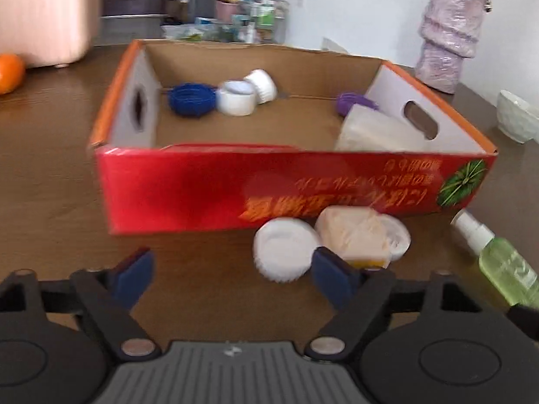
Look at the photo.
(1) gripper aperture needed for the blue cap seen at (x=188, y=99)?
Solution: Something like 0.050 m.
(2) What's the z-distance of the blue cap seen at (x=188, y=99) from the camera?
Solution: Looks like 0.332 m.
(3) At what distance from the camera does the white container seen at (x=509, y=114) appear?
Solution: Around 0.428 m.
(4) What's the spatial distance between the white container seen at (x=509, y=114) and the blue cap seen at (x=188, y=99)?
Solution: They're about 0.564 m apart.
